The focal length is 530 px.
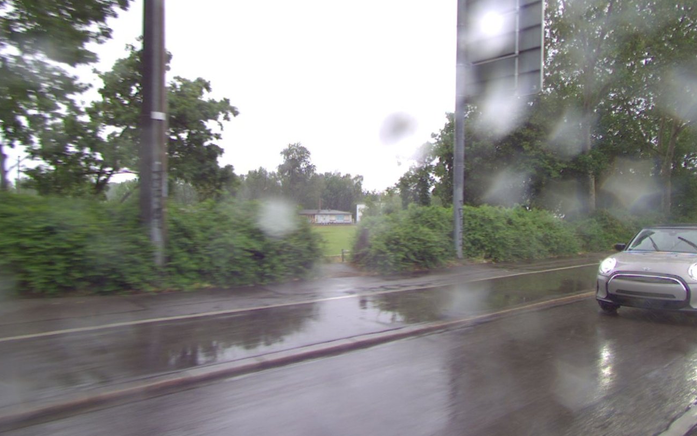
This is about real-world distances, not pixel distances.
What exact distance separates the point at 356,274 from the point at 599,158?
17.2 m

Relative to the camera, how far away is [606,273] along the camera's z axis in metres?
8.81

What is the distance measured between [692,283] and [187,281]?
785 centimetres

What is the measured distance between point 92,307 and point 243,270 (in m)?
3.07

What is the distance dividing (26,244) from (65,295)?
1006 mm

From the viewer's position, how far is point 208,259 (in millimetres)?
9655

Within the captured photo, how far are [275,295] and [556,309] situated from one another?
477 centimetres

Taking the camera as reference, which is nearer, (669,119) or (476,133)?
(476,133)

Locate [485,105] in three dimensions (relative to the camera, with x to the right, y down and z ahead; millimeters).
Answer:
(6127, -4886, 24506)

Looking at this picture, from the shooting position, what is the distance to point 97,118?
14.8 m

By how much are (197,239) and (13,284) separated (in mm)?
3166

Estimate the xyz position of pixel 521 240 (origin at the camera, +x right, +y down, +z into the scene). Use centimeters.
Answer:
(543, 66, 1723)

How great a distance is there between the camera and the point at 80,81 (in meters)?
8.93

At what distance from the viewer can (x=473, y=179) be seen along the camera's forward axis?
25.5 metres

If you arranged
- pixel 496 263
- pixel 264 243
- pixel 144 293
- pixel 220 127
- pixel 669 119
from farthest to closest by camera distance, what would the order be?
pixel 669 119 > pixel 220 127 > pixel 496 263 > pixel 264 243 > pixel 144 293

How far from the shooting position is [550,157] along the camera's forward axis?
961 inches

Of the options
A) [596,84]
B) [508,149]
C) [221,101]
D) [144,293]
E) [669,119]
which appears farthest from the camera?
[669,119]

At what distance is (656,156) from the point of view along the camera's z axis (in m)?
32.1

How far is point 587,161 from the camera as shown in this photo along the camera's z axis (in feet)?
78.9

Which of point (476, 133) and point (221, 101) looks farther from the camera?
point (476, 133)

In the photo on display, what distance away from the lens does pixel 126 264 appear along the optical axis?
807cm

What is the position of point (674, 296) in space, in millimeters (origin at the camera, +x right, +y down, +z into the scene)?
(4662, 1089, 8001)

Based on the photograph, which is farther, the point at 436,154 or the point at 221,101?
the point at 436,154
